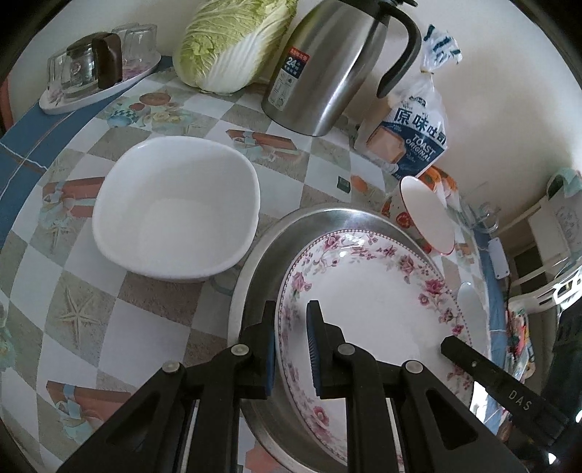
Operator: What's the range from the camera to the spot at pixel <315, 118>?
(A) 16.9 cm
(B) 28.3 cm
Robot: B
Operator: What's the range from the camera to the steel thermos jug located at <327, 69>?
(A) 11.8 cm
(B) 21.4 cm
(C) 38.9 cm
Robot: B
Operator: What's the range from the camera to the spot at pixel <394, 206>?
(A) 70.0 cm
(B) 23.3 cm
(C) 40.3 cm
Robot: B
